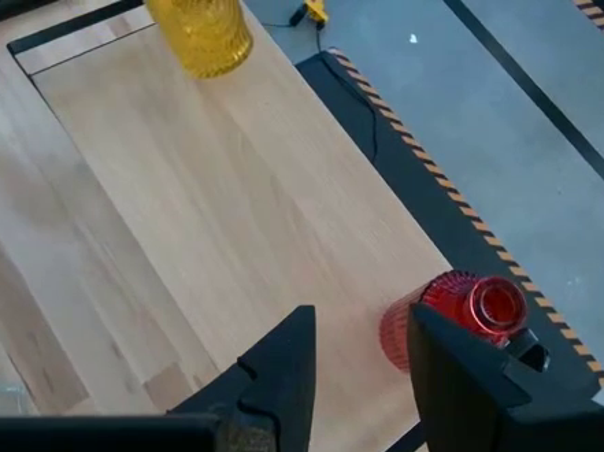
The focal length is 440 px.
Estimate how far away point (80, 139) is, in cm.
35.1
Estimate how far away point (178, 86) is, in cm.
37.9
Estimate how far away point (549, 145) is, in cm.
167.5
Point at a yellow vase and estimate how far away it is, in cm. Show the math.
Pixel: (202, 25)
Edge pixels: (167, 39), (251, 39)
Apparent size = 251 - 167 = 84 px
Actual size ~ 6.5 cm
Depth = focal length * actual size / apparent size = 440 * 6.5 / 84 = 34.0 cm
